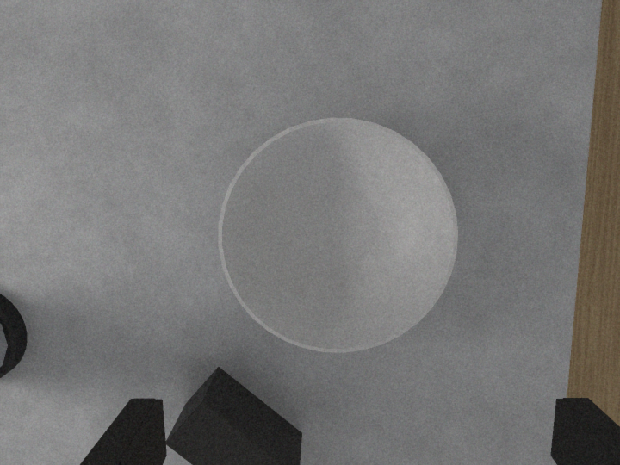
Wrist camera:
Please report the distance between the lens and pixel 326,455. [centimetres] Number only. Answer: 49.1
how far apart pixel 326,455 and the bowl @ 337,235
[centimetres] Number only. Answer: 21.3
What's the length of the vector from pixel 186,270 to the box @ 232,428 in centimetres? Number only. Answer: 14.0
Depth estimate for the box @ 232,428, please. [centimetres] Number only. Answer: 41.6
Tell me the distance from the camera to the bowl @ 337,235. [centimetres] Number only. Answer: 44.8
